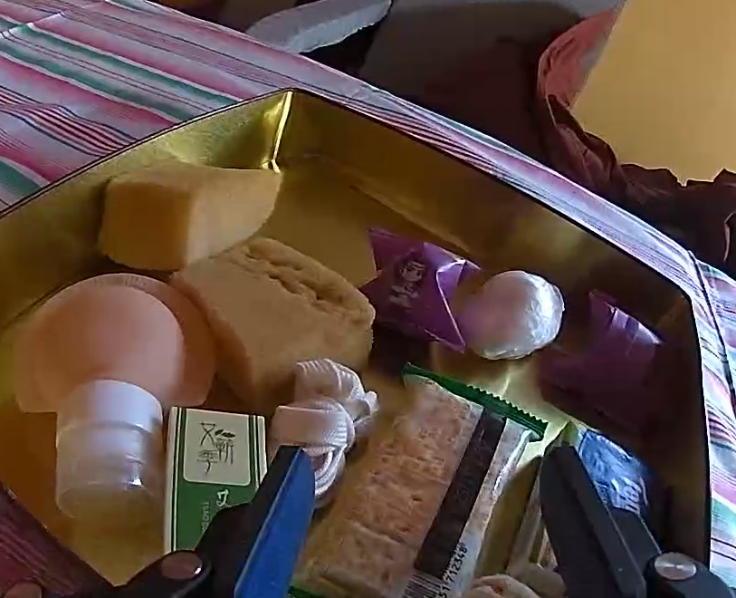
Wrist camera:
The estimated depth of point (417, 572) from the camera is 14.9 centimetres.
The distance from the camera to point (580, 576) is 8.4 centimetres.
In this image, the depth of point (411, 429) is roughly 18.8 centimetres.
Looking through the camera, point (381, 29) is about 94.9 centimetres away.
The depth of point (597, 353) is 25.7 centimetres.
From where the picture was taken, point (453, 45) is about 92.4 centimetres away.
